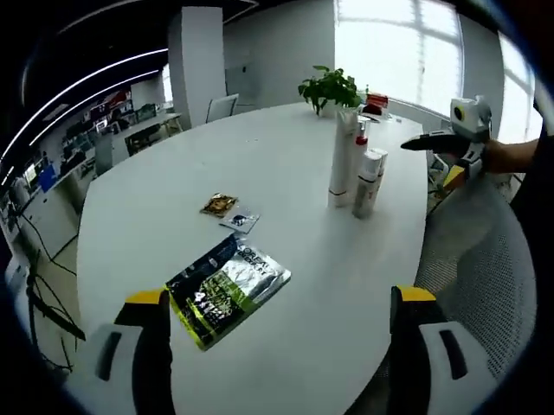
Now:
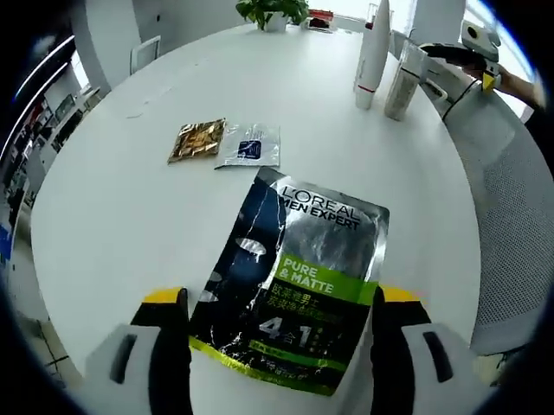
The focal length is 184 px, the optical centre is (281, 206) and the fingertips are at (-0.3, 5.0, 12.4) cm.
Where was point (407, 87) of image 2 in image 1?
[361, 192]
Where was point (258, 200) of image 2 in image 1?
[226, 244]
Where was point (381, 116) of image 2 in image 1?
[348, 213]
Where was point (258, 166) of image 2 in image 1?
[236, 230]
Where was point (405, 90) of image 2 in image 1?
[360, 194]
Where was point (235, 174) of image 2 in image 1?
[225, 230]
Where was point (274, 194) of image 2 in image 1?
[235, 245]
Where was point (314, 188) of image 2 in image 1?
[256, 249]
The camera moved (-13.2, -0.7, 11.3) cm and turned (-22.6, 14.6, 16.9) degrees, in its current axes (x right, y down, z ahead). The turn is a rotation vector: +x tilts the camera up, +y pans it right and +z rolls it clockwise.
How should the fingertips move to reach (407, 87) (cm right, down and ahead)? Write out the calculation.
Same point in image 1: (361, 192)
Lens distortion: too large to triangulate
Depth by eye ~ 15.8 cm
Right of the camera ~ 16.5 cm
Down from the camera ~ -15.6 cm
From the fingertips = (right, down, depth) - fingertips = (16.5, -15.6, 15.8) - (-0.3, 5.0, 12.4) = (16.8, -20.6, 3.4) cm
Between the fingers? no
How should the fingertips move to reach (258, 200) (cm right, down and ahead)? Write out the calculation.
Same point in image 1: (226, 244)
Lens distortion: small
Corrected for the turn = (226, 244) rotated by (22.6, -14.6, -16.9) degrees = (176, 195)
Disparity in x = 176 - 258 = -82 px
Pixels from centre = 176 - 281 = -105 px
Depth = (focal length * move right - pixels from centre * move ahead) / disparity = (184 * (-13.2) - (-105) * 11.3) / (-82) = (-2428.8 - (-1186.5)) / (-82) = -1242.3 / (-82) = 15.1 cm
Right of the camera = (x - centre x) * depth / focal length = (258 - 281) * 15.1 / 184 = -1.9 cm
Down from the camera = (y - centre y) * depth / focal length = (200 - 206) * 15.1 / 184 = -0.5 cm
From the fingertips = (right, down, depth) - fingertips = (-1.9, -0.5, 15.1) - (-0.3, 5.0, 12.4) = (-1.6, -5.5, 2.7) cm
Between the fingers? no
